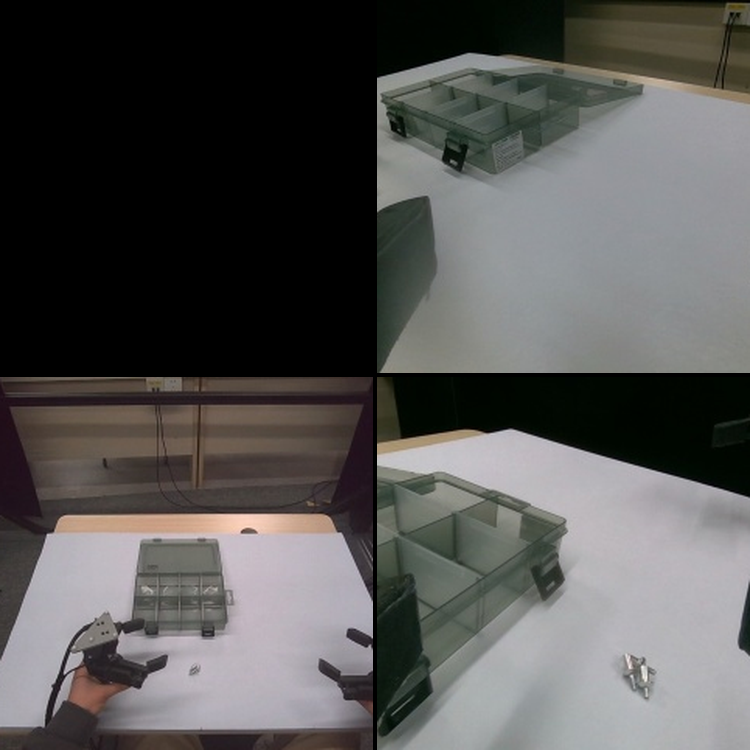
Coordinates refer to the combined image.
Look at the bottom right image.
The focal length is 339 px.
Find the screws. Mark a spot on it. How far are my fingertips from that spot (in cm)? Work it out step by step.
Where the fingertips would meet: at (575, 585), depth ≈ 11.4 cm
Screws: at (637, 672), depth ≈ 19.0 cm
Forward = object depth − fingertip depth = 19.0 − 11.4 = 7.6 cm
Right of the fingertips ≈ 4.2 cm
Down from the fingertips ≈ 5.4 cm
Distance = √(forward² + right² + down²) = √(7.6² + 4.2² + 5.4²) = 10.2 cm
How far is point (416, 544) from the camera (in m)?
0.193
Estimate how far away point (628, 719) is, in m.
0.168
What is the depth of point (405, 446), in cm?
52.6
